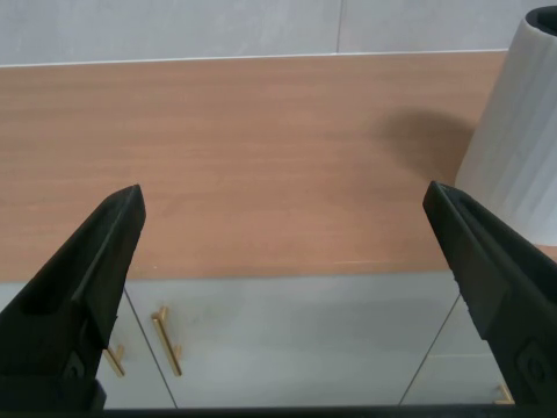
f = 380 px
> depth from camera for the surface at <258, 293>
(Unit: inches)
16.1
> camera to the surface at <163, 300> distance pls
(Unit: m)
0.404
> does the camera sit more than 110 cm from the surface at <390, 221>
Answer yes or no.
No.
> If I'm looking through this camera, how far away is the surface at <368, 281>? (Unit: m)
0.403
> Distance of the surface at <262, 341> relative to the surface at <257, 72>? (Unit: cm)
50.9
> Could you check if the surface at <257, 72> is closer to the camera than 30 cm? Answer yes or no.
No.
